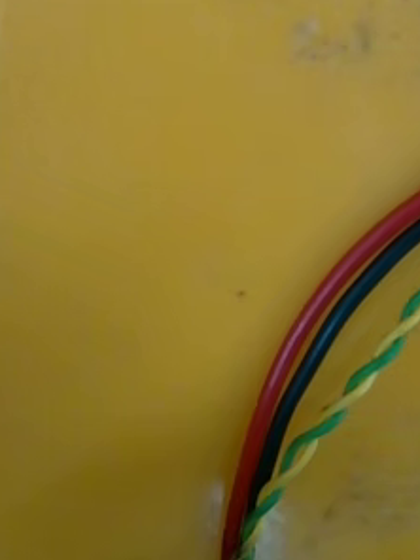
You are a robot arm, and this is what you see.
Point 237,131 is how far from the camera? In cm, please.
Maybe 6.9 cm.
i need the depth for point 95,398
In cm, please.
8.2 cm or so.
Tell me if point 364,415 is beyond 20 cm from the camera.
No.
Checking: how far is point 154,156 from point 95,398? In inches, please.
approx 1.1 in
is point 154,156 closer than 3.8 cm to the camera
No.
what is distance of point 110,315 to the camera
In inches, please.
3.0 in from the camera.
